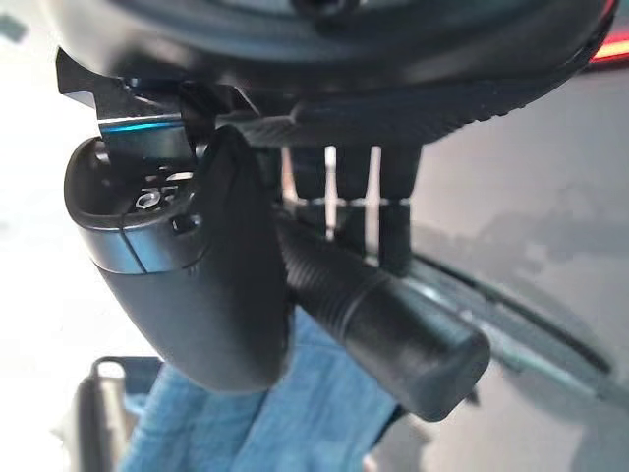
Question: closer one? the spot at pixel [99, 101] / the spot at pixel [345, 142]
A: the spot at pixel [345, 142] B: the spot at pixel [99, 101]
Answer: B

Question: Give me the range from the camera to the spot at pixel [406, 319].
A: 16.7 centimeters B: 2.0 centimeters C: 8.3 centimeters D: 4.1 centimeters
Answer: C

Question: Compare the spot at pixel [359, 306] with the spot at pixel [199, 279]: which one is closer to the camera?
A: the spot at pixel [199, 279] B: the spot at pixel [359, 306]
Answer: A

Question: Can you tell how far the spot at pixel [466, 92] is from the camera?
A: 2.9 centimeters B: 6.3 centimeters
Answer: B

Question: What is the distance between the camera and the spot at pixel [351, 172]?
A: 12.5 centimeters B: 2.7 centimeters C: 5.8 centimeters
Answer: A

